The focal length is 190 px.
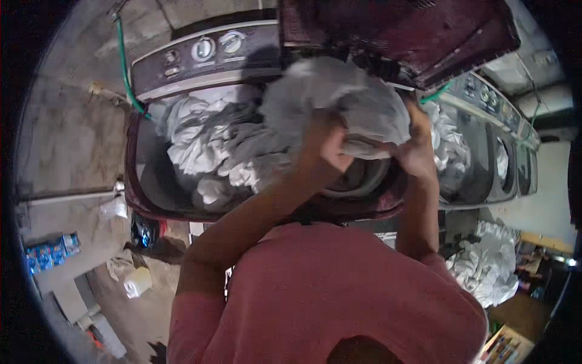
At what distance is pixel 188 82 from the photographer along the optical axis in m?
0.387

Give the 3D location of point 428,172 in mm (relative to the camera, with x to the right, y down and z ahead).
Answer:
(182, -15, 215)

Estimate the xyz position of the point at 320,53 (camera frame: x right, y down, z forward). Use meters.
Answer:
(0.048, -0.284, 0.336)

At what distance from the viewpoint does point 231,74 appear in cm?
39.5

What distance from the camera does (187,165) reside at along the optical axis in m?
0.515

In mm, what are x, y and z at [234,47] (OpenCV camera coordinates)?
(-153, -322, 337)

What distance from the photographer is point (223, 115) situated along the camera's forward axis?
0.566 m

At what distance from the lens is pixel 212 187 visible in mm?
486

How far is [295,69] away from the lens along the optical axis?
0.821ft

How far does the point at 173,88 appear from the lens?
388 millimetres

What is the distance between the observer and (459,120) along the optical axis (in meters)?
0.597

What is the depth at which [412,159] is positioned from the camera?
0.201 m

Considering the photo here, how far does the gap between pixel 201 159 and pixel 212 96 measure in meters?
0.238

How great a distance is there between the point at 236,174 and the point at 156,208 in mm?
295
